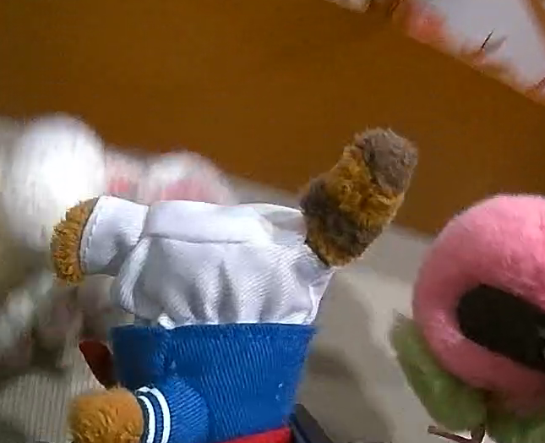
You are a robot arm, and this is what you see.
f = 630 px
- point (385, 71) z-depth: 27 cm
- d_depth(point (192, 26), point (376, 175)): 13 cm
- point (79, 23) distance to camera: 24 cm
